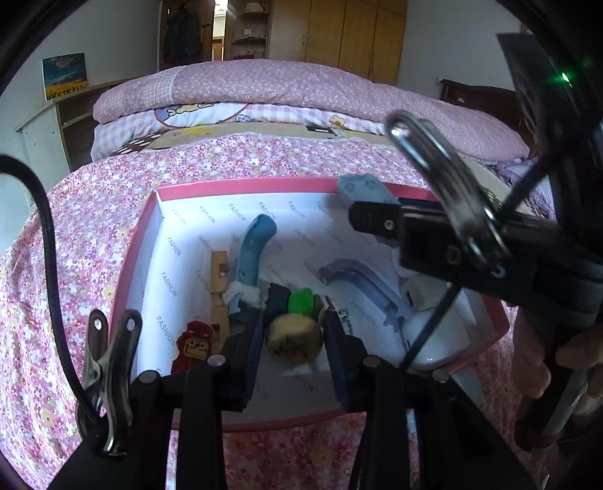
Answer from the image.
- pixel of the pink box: (130,271)
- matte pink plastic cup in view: 0
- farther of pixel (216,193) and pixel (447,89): pixel (447,89)
